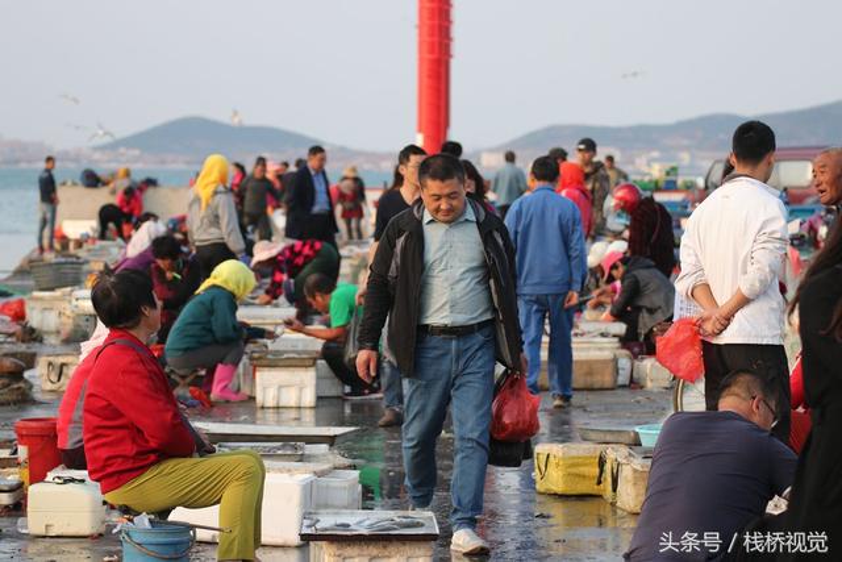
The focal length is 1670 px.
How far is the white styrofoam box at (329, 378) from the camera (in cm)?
1324.2
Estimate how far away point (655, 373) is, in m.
13.820
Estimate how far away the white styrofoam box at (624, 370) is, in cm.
1398.4
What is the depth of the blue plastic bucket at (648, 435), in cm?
965.6
